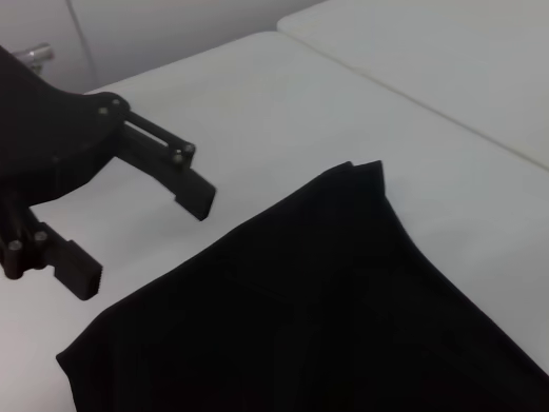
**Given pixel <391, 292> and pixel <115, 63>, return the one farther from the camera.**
That would be pixel <115, 63>.

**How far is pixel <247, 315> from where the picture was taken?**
About 15.4 inches from the camera.

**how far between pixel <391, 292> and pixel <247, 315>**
That's roughly 3.5 inches.

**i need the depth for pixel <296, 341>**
The depth is 14.5 inches.

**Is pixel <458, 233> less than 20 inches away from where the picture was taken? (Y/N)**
Y

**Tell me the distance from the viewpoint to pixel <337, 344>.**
The depth is 14.4 inches.

